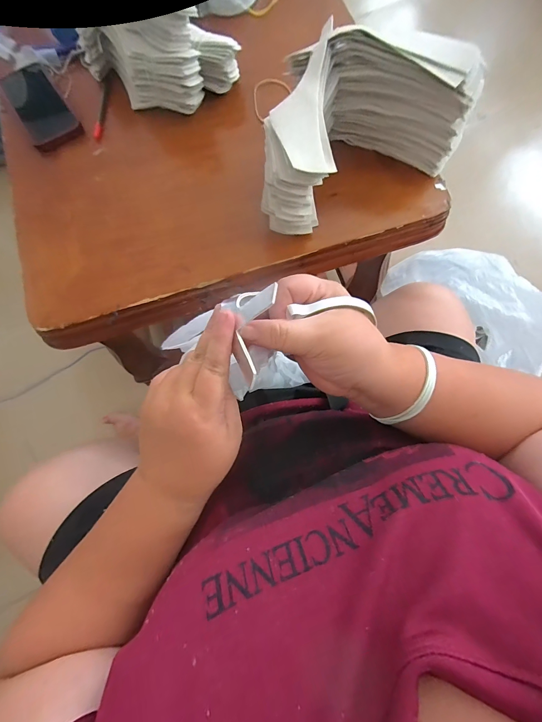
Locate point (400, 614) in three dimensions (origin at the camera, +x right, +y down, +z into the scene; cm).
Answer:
(6.3, 12.3, 15.5)

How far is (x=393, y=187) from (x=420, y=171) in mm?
47

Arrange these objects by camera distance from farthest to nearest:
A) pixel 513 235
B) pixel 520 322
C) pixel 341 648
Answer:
1. pixel 513 235
2. pixel 520 322
3. pixel 341 648

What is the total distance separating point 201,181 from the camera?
490 mm

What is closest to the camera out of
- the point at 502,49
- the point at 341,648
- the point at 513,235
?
the point at 341,648

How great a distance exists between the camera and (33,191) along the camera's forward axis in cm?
46.7

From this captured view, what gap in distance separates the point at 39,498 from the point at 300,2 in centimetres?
86.0

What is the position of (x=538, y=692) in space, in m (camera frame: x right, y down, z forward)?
(0.106, 0.131, 0.126)

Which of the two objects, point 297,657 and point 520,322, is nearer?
point 297,657

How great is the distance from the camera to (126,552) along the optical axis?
234 millimetres

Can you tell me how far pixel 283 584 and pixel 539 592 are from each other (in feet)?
0.404

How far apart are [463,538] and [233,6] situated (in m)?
0.824

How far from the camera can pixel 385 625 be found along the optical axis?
0.154m

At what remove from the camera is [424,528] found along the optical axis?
0.591ft

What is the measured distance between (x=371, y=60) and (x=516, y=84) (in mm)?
1219

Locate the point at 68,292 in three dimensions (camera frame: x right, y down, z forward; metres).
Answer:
(-0.271, -0.091, 0.427)

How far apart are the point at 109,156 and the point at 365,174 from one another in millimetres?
395

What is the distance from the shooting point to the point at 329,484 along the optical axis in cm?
22.6

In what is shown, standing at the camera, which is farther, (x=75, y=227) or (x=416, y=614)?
(x=75, y=227)

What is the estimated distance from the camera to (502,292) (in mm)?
609

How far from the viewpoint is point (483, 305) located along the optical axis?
23.61 inches

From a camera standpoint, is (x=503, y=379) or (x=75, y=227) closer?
(x=503, y=379)

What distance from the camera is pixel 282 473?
0.264 meters
